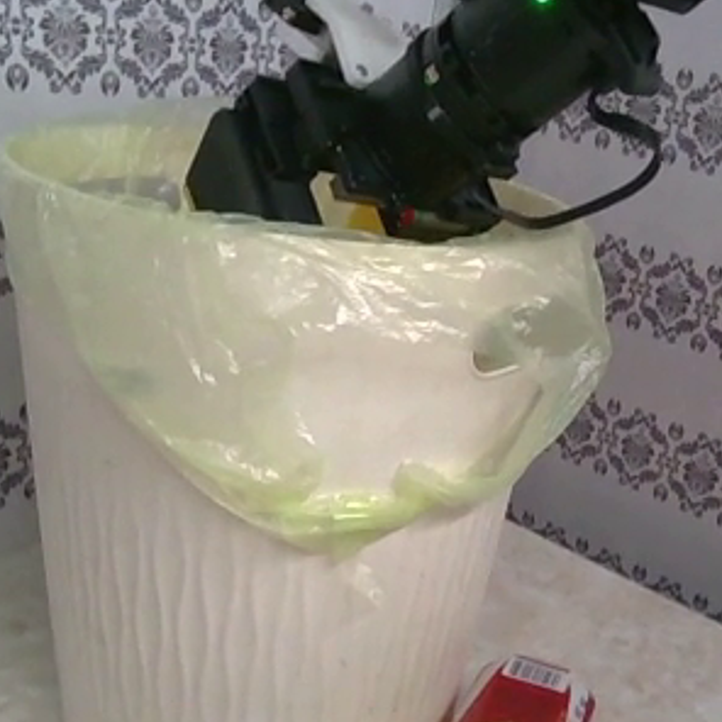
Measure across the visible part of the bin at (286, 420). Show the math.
Actual size ≈ 23.4 cm
Edge pixels: (37, 484), (570, 421)
Apparent size = √((570 - 37)² + (484 - 421)²) = 537 px
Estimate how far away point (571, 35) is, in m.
0.340
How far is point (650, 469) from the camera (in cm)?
81.0
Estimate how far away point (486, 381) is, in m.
0.385
